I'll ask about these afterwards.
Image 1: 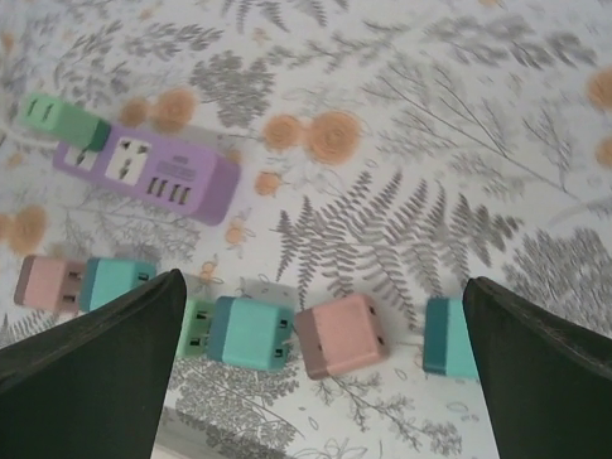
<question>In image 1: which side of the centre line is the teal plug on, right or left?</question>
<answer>left</answer>
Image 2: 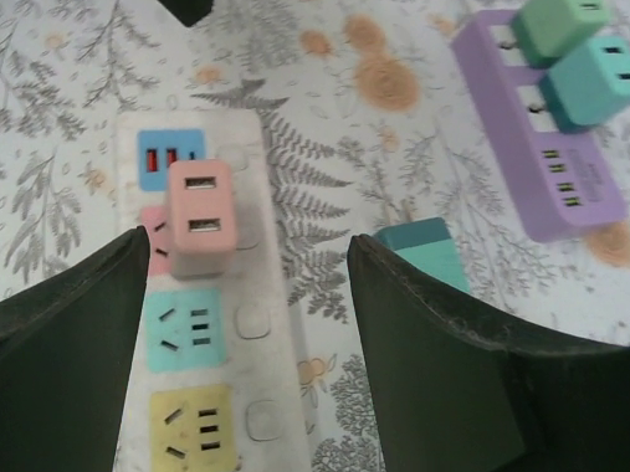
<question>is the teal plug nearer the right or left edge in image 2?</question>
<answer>right</answer>
